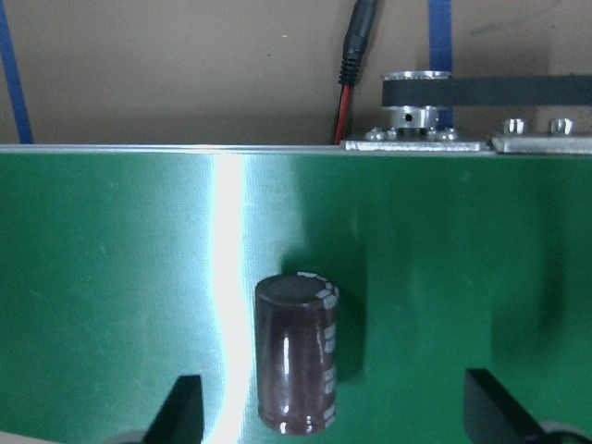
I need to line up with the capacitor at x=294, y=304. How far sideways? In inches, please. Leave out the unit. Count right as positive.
-0.5
